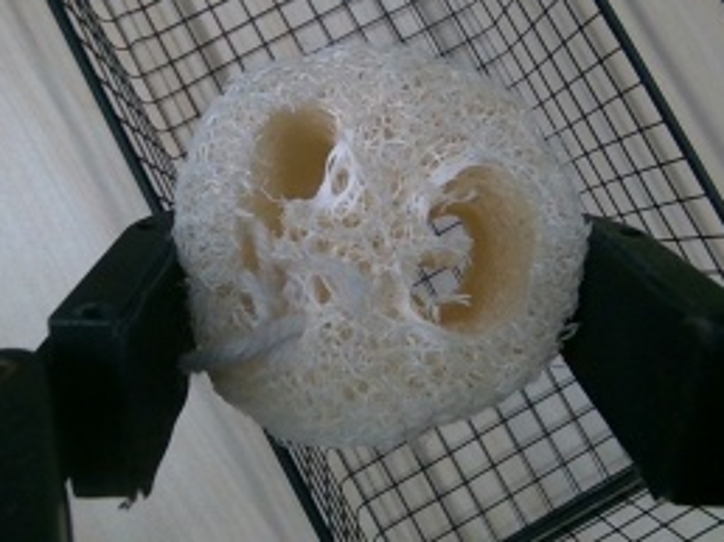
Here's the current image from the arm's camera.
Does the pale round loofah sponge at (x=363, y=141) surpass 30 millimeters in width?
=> Yes
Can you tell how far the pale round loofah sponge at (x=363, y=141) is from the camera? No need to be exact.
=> 75 millimeters
